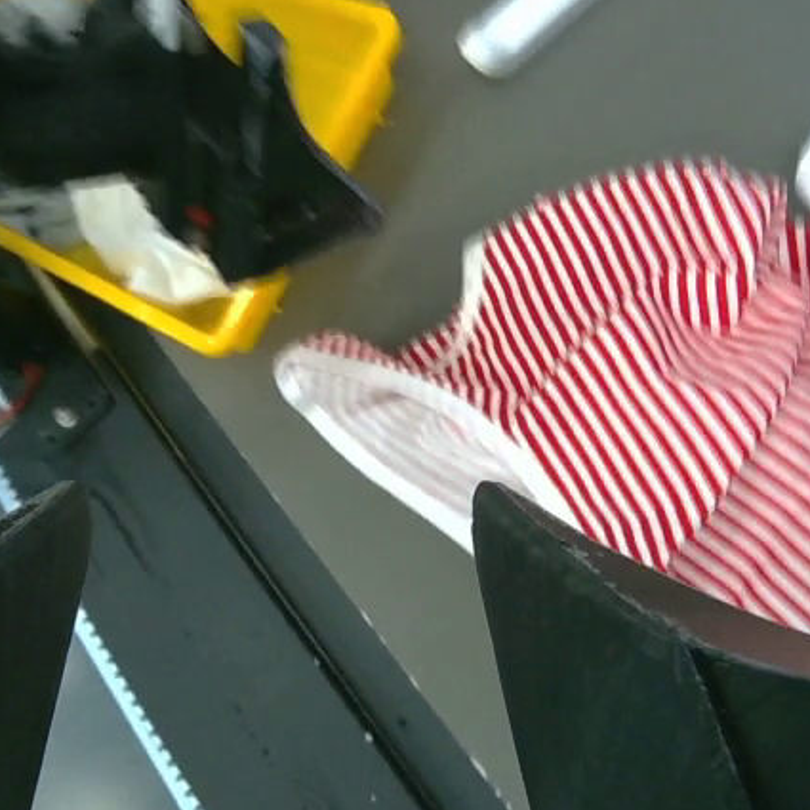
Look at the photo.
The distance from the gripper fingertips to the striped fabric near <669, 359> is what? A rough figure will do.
30 cm.

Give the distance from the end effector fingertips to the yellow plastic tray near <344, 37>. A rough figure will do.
44 cm.

